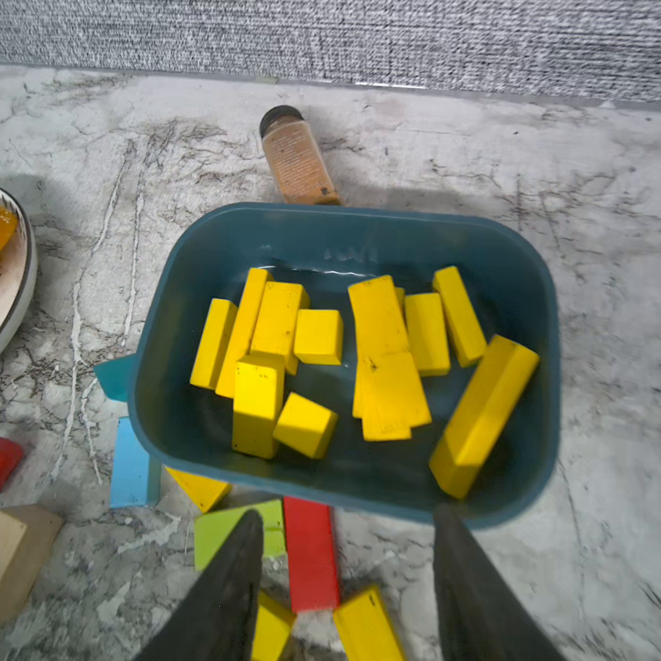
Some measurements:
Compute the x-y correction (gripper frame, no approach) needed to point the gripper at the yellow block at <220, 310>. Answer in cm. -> The in-plane displacement from the gripper axis to the yellow block at <220, 310> amounts to 10 centimeters to the left and 3 centimeters down.
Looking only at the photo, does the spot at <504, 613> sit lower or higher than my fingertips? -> In the photo, the spot at <504, 613> appears lower than the fingertips.
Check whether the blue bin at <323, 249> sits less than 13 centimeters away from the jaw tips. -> No.
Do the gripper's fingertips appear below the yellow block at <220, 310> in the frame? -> Yes.
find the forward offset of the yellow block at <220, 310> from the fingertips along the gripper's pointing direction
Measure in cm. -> 18 centimeters more.
